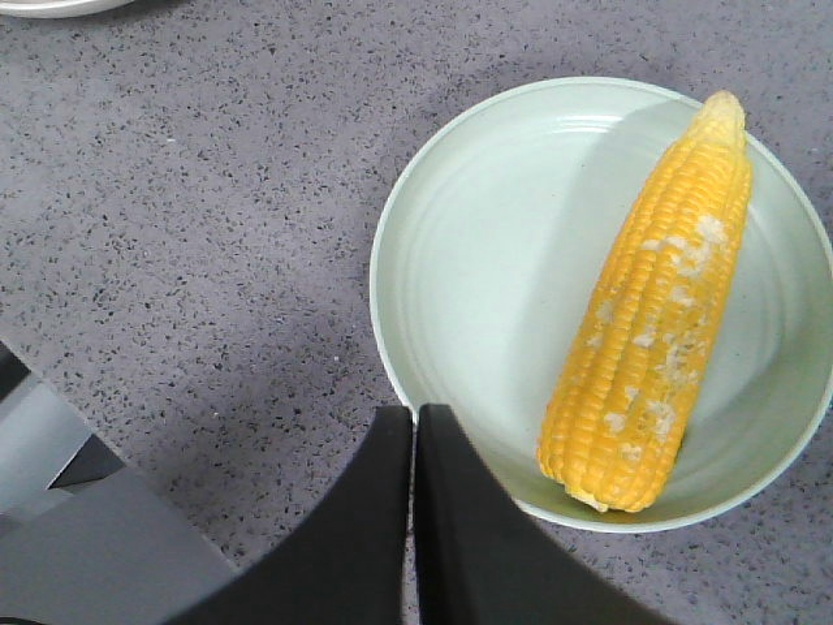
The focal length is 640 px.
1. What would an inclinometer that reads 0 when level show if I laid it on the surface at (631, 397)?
15 deg.
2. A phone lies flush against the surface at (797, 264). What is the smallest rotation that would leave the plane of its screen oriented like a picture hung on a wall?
44 deg.
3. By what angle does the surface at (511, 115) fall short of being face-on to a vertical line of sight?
38 deg.
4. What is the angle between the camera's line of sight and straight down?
14 deg.
